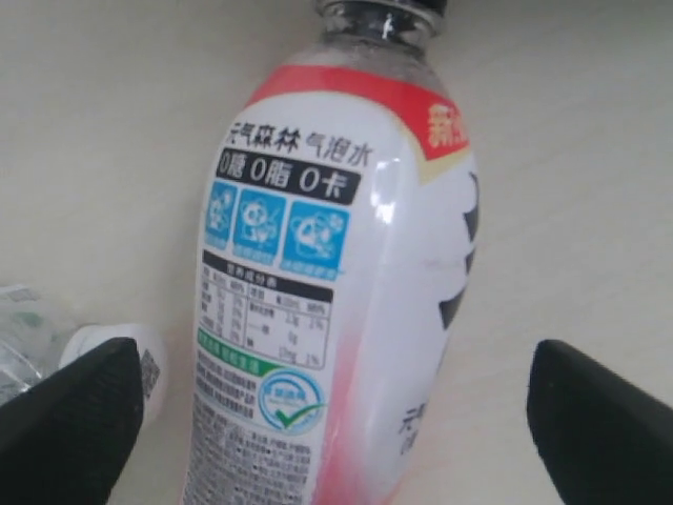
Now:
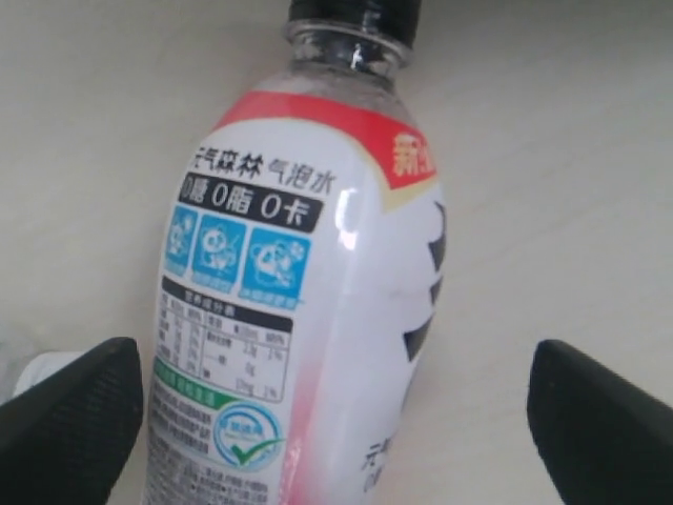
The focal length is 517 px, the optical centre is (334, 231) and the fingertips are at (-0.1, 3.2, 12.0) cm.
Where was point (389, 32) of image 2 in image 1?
[420, 1]
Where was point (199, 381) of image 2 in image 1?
[243, 350]
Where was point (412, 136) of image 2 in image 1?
[446, 106]
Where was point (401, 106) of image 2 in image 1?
[433, 76]
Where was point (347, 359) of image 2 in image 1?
[385, 328]
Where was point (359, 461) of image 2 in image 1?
[396, 425]
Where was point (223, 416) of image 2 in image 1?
[267, 382]
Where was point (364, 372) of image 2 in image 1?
[401, 341]
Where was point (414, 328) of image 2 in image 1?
[450, 297]
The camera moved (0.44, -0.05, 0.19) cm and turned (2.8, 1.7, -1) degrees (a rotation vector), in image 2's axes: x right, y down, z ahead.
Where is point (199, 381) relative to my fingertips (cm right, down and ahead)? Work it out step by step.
Same point in image 1: (243, 350)
Lens distortion: small
Corrected for the turn = (243, 350) rotated by (-2.8, -1.7, 1) degrees = (224, 376)
Shift in x = 224 − 199 = 25 px
Pixels from centre = 224 − 334 = -110 px
Depth = (focal length × move right − pixels from centre × move ahead) / shift = (517 × 0.44 − (-110) × 0.19) / 25 = (227.48 − (-20.9)) / 25 = 248.38 / 25 = 9.9 cm
Right of the camera = (x − centre x) × depth / focal length = (199 − 334) × 9.9 / 517 = -2.6 cm
Down from the camera = (y − centre y) × depth / focal length = (381 − 231) × 9.9 / 517 = 2.9 cm
Offset = (right, down, depth) − fingertips = (-2.6, 2.9, 9.9) − (-0.1, 3.2, 12.0) = (-2.5, -0.3, -2.1) cm
Would the fingertips close on that exact spot? maybe
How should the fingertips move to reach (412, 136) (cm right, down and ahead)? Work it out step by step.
Same point in image 1: (446, 106)
Lens distortion: small
Corrected for the turn = (446, 106) rotated by (-2.8, -1.7, 1) degrees = (431, 135)
Shift in x = 431 − 412 = 19 px
Pixels from centre = 431 − 334 = 97 px
Depth = (focal length × move right − pixels from centre × move ahead) / shift = (517 × 0.44 − 97 × 0.19) / 19 = (227.48 − 18.43) / 19 = 209.05 / 19 = 11.0 cm
Right of the camera = (x − centre x) × depth / focal length = (412 − 334) × 11.0 / 517 = 1.7 cm
Down from the camera = (y − centre y) × depth / focal length = (136 − 231) × 11.0 / 517 = -2.0 cm
Offset = (right, down, depth) − fingertips = (1.7, -2.0, 11.0) − (-0.1, 3.2, 12.0) = (1.8, -5.2, -1.0) cm
Would the fingertips close on that exact spot? no
